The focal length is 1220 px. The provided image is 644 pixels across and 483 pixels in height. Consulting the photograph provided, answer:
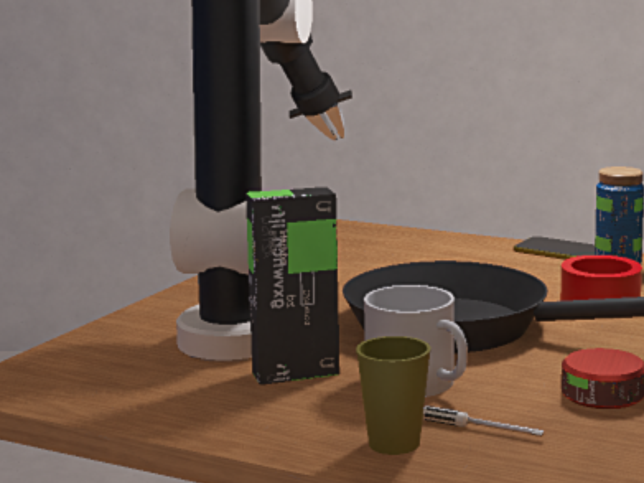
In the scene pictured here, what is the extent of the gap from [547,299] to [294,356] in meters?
0.399

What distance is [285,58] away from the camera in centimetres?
172.3

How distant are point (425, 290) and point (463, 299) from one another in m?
0.246

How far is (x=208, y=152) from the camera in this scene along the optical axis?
1309 millimetres

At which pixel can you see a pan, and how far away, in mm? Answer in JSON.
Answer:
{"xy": [501, 297], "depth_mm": 1483}

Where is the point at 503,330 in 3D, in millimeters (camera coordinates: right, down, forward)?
(199, 98, 1330)

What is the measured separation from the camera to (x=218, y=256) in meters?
1.318

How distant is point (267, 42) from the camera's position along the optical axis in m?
1.708

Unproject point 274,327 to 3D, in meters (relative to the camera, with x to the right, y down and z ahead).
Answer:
(-0.048, 0.087, 1.252)

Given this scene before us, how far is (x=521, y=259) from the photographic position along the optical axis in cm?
169.1

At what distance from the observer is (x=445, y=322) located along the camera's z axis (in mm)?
1195

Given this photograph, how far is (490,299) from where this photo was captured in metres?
1.494

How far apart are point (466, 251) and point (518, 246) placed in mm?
74

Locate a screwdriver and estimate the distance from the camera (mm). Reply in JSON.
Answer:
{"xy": [465, 419], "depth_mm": 1136}

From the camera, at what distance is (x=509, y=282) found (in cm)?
148.2

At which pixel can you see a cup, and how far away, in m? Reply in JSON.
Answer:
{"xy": [394, 391], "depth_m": 1.067}
